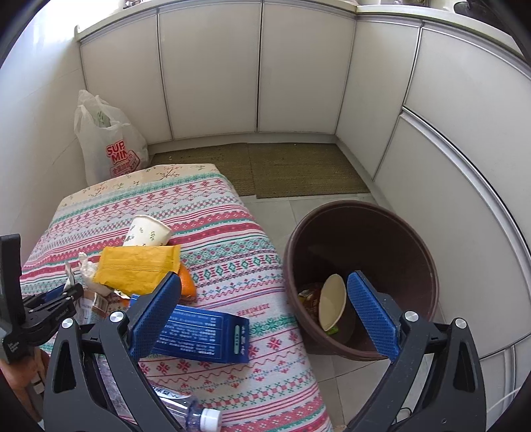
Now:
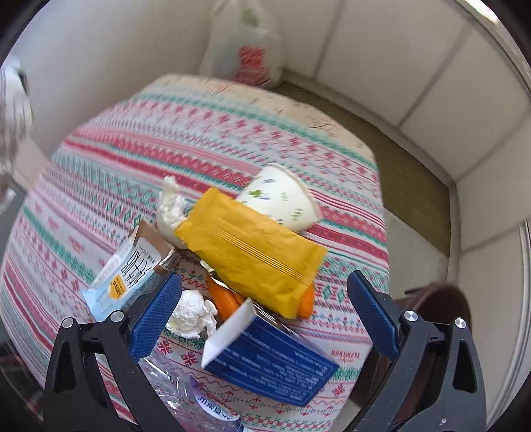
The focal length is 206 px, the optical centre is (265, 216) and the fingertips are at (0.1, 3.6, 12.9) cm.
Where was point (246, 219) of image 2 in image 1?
[123, 252]
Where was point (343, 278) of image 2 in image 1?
[215, 258]
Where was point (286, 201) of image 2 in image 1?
[143, 232]
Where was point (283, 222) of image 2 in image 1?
[147, 244]
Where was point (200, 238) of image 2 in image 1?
[104, 275]
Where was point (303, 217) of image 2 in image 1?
[157, 235]
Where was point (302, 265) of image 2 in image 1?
[167, 262]
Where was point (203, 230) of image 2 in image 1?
[104, 270]
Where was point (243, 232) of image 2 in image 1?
[124, 259]
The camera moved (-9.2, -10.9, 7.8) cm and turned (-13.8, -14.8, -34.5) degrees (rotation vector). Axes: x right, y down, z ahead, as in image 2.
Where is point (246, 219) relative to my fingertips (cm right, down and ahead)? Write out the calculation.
Same point in image 1: (123, 252)
Lens distortion: too large to triangulate
Depth by eye ≈ 18.0 cm
Right of the camera = (x − centre x) × depth ÷ focal length = (246 − 265) × 18.0 ÷ 206 = -1.7 cm
Down from the camera = (y − centre y) × depth ÷ focal length = (219 − 216) × 18.0 ÷ 206 = 0.3 cm
From the fingertips = (right, down, depth) − fingertips = (-1.7, 0.3, 18.0) − (0.1, 3.6, 12.9) = (-1.8, -3.3, 5.1) cm
Between the fingers? no
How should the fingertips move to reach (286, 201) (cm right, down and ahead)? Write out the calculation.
Same point in image 1: (143, 232)
Lens distortion: too large to triangulate
Depth by eye ≈ 20.0 cm
Right of the camera = (x − centre x) × depth ÷ focal length = (286 − 265) × 20.0 ÷ 206 = 2.0 cm
Down from the camera = (y − centre y) × depth ÷ focal length = (201 − 216) × 20.0 ÷ 206 = -1.5 cm
From the fingertips = (right, down, depth) − fingertips = (2.0, -1.5, 20.0) − (0.1, 3.6, 12.9) = (1.9, -5.1, 7.1) cm
Between the fingers? no
